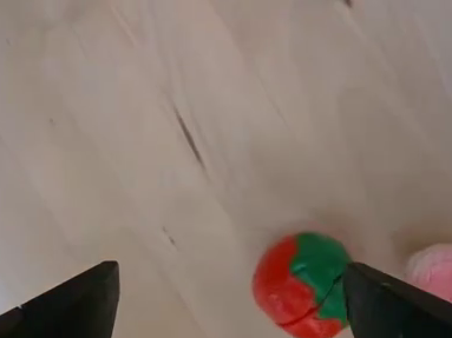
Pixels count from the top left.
### Do you know how far the fingertips are from the little red tomato? [cm]
4.6 cm.

